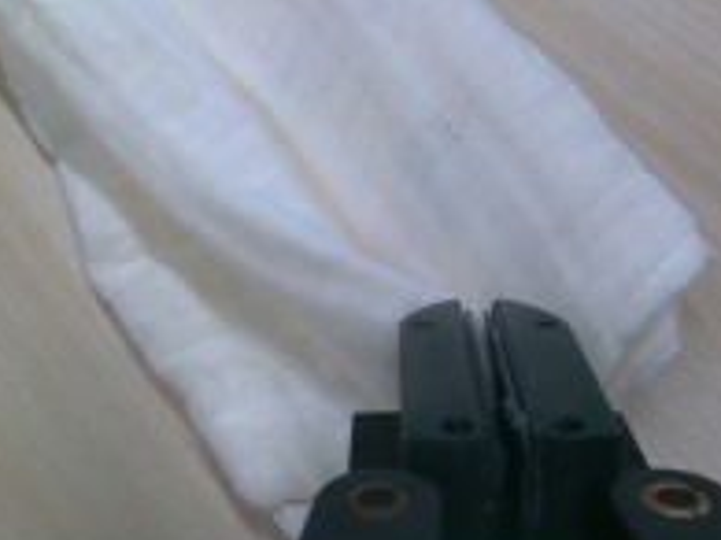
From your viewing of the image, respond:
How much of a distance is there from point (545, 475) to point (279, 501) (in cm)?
3.9

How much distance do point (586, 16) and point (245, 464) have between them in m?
0.104

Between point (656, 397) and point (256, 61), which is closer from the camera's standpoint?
point (656, 397)

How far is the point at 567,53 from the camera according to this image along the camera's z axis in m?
0.146

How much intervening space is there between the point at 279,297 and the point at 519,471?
1.60 inches

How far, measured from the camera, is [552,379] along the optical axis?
8.0 centimetres

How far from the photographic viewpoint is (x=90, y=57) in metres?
0.129

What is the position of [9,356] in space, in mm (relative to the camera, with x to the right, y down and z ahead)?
(-52, 13, 122)

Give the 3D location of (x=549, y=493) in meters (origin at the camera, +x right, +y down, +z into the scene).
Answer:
(0.017, 0.021, 0.072)

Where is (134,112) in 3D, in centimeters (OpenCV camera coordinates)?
(-3.3, -2.3, 12.2)

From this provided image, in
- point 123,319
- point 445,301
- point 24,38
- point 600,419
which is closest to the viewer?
point 600,419

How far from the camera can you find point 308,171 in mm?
118

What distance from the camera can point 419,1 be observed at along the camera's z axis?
133 millimetres

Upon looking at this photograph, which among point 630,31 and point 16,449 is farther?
point 630,31

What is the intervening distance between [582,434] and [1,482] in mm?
83

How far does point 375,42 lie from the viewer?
0.426 ft

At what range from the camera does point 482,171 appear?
113mm

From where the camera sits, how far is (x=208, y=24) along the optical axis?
0.139m

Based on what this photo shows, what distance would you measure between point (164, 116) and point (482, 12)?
5.2 cm

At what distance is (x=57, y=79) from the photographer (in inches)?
5.17

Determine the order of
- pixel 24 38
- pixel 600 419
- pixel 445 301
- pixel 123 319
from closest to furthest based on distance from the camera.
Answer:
pixel 600 419 < pixel 445 301 < pixel 123 319 < pixel 24 38

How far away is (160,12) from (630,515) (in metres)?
0.113
